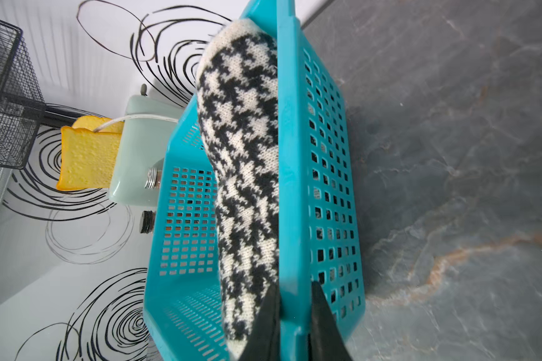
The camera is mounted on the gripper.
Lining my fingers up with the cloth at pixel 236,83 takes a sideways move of 0.05 m to the left.
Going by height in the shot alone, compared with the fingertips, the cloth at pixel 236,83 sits higher.
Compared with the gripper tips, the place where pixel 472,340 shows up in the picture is lower.
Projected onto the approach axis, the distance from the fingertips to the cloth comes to 0.11 m.
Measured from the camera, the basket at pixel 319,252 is 0.12 m away.
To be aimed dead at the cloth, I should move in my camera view up.
